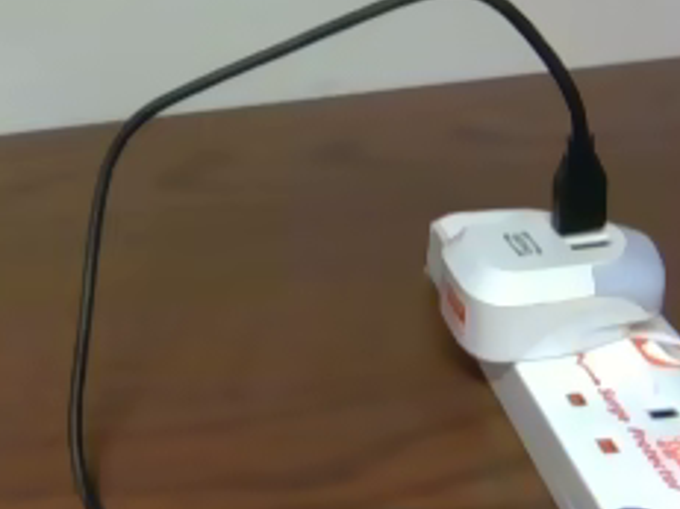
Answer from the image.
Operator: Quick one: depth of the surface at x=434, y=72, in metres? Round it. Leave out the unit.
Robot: 0.62
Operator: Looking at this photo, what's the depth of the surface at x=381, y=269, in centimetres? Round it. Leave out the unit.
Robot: 45
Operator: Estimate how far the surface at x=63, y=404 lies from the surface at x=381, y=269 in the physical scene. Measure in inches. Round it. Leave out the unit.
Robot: 6
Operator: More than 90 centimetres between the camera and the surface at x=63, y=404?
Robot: No
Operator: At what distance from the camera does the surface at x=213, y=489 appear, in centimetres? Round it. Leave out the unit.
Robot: 33
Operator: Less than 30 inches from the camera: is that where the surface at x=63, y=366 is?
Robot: Yes
